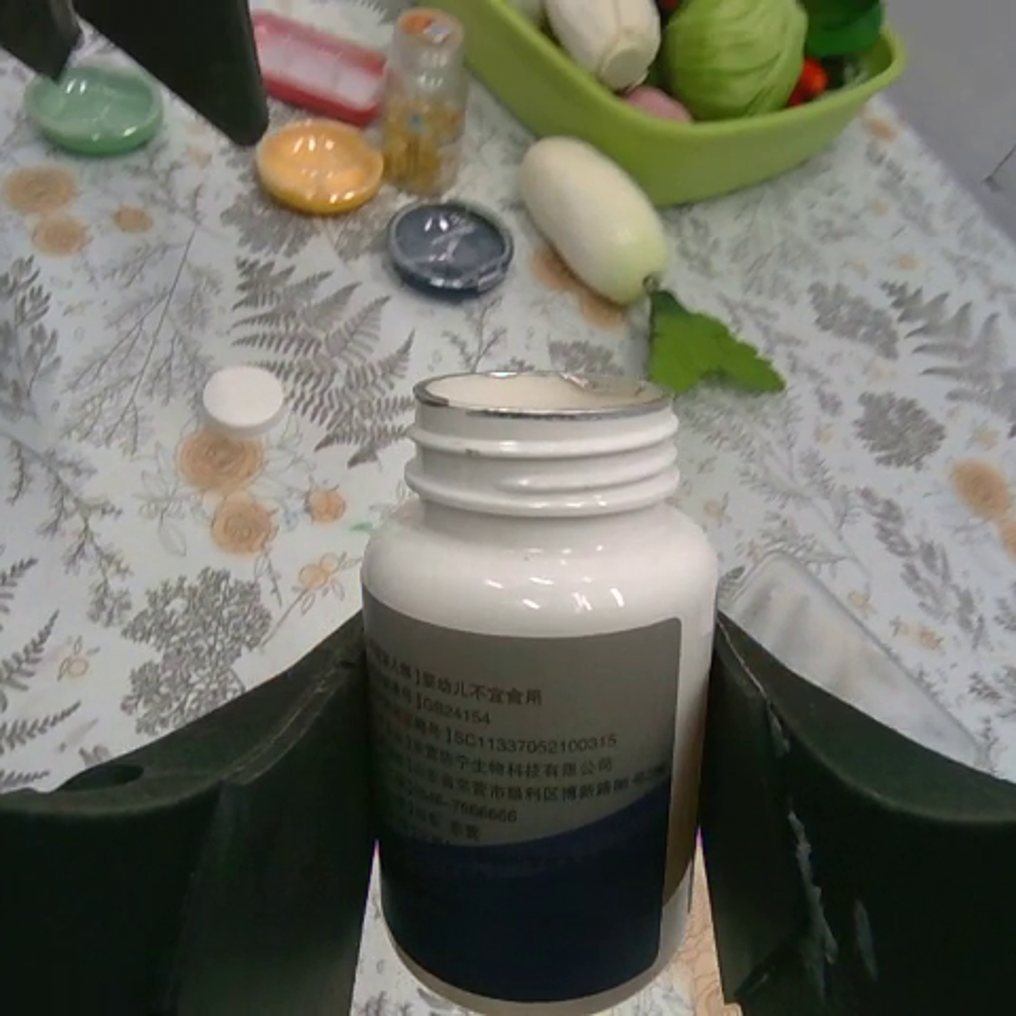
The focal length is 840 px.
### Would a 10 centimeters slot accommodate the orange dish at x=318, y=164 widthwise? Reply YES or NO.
YES

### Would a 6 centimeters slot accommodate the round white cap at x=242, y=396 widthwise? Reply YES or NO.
YES

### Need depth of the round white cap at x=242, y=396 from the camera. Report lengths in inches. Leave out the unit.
16

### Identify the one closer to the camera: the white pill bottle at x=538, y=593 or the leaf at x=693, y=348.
white pill bottle

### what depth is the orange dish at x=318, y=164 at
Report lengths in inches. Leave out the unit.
20

